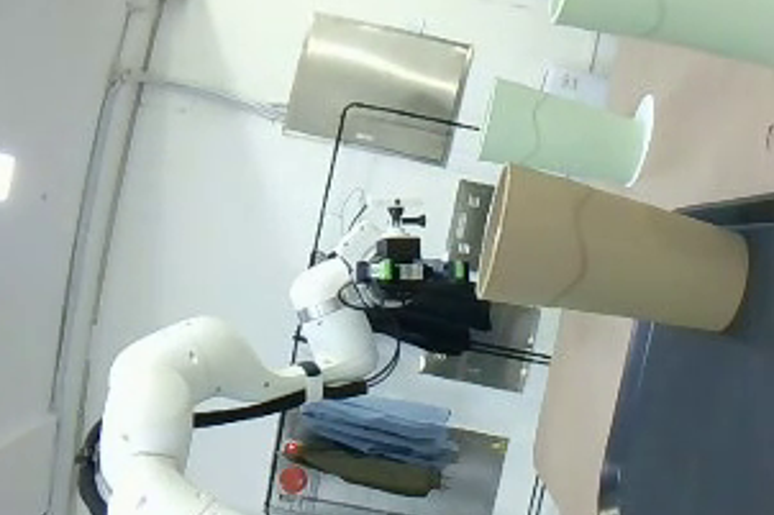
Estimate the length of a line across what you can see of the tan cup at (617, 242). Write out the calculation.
Actual size ≈ 7.1 cm
Edge pixels: (608, 314), (623, 197)
Apparent size = sqrt((623 - 608)^2 + (314 - 197)^2) = 118 px
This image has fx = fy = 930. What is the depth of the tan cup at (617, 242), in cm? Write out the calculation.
Distance from the camera = focal length * actual size / apparent size = 930 * 7.1 / 118 = 56.0 cm
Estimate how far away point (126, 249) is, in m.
4.115
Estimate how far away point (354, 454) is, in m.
4.120
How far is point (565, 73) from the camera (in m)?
4.326
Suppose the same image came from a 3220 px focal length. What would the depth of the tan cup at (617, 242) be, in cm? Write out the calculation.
Distance from the camera = focal length * actual size / apparent size = 3220 * 7.1 / 118 = 193.7 cm
